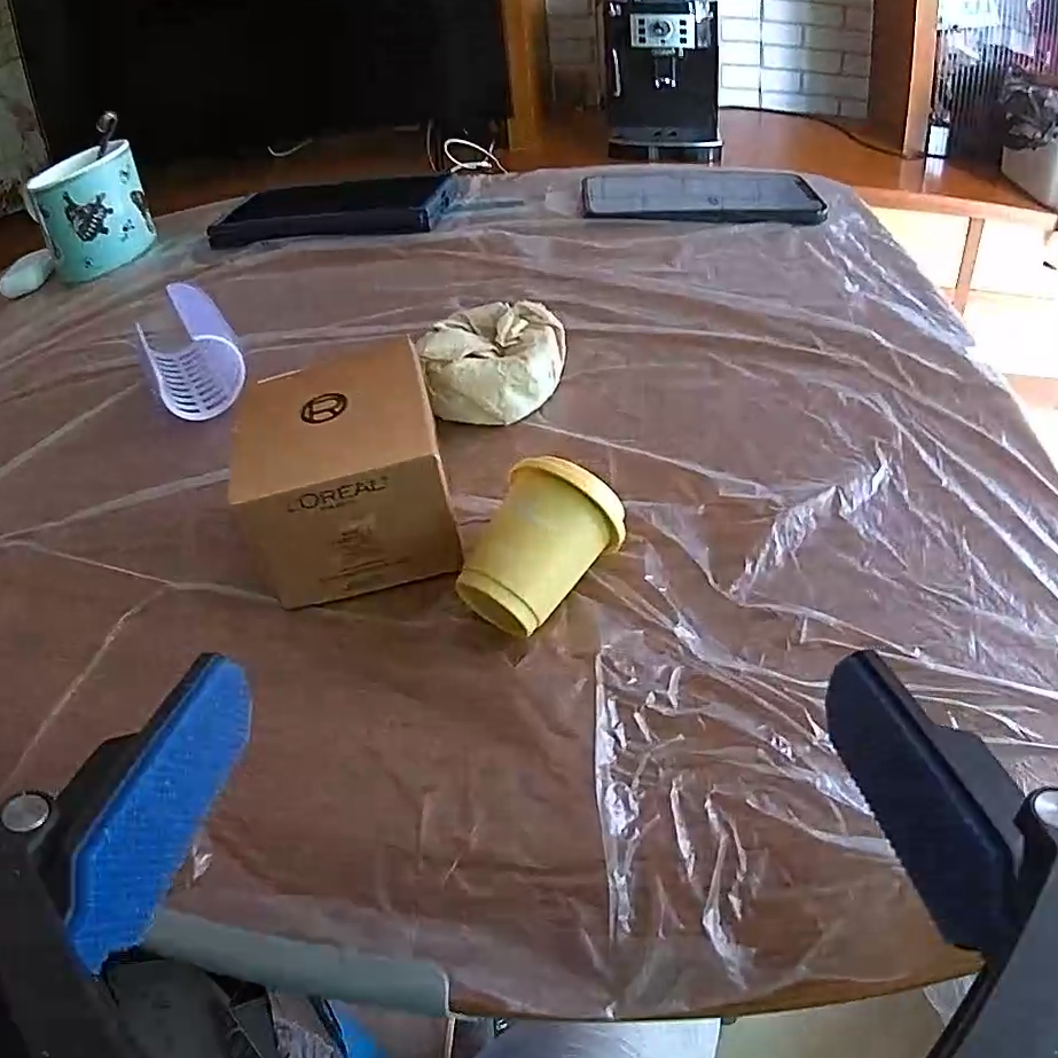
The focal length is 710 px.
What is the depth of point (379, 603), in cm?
20.0
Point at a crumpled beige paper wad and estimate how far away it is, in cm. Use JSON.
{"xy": [495, 360], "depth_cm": 25.0}
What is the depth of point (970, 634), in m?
0.174
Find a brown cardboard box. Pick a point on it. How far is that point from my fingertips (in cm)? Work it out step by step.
Where the fingertips would meet: pixel (549, 663), depth ≈ 12.9 cm
Brown cardboard box: pixel (344, 490), depth ≈ 17.8 cm
Forward = object depth - fingertip depth = 17.8 - 12.9 = 4.9 cm
Right of the fingertips ≈ -5.2 cm
Down from the fingertips ≈ -3.1 cm
Distance = sqrt(forward^2 + right^2 + down^2) = sqrt(4.9^2 + (-5.2)^2 + (-3.1)^2) = 7.8 cm
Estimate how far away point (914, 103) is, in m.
1.273
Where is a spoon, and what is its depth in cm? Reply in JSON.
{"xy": [108, 127], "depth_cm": 35.8}
